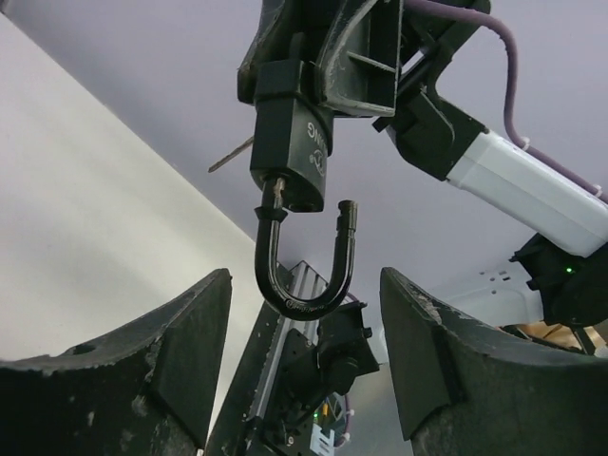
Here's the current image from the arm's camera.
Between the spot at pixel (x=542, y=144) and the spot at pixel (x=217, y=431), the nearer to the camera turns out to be the spot at pixel (x=217, y=431).
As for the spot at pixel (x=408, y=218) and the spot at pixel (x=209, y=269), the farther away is the spot at pixel (x=408, y=218).
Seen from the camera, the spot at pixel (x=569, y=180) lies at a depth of 344mm.
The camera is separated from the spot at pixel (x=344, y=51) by 168mm.
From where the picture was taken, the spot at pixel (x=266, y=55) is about 163mm away.
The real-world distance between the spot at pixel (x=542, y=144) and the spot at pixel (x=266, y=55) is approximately 630mm.
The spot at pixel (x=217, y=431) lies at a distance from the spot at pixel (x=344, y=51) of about 408mm.
